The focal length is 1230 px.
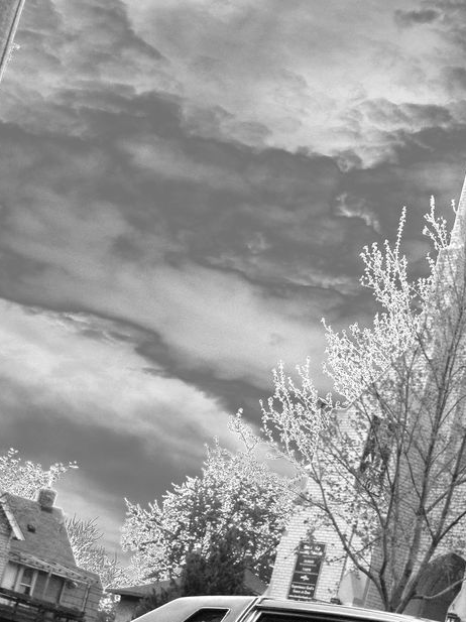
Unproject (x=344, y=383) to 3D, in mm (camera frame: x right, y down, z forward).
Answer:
(1888, 1230, 20740)

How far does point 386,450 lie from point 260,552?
35.5 meters

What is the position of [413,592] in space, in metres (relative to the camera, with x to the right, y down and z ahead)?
(2.79, 4.37, 18.77)

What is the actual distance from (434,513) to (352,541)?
10.1ft

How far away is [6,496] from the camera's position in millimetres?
52965

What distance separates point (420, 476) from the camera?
2001 cm

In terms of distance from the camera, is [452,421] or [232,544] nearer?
[452,421]

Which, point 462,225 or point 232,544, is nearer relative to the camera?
point 462,225

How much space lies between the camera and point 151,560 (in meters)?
60.8

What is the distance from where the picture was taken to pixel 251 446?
6027cm

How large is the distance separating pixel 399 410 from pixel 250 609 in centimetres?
1420

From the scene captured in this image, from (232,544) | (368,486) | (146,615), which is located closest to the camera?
(146,615)

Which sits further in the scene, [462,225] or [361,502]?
[462,225]

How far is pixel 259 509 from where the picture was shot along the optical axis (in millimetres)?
56789

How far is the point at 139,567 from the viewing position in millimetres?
63954

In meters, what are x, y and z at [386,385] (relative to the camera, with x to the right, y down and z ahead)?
(2.51, 1.22, 19.96)

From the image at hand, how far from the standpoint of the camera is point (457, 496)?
22.3 meters

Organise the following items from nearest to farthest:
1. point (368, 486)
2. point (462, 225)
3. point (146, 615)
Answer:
point (146, 615)
point (368, 486)
point (462, 225)

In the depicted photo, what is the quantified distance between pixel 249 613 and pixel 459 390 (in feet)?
48.0

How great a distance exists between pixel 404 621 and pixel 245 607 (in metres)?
0.95

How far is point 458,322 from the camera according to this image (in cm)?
2004

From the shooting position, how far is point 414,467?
20.2 metres

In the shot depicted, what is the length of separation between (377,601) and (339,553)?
1.33 metres
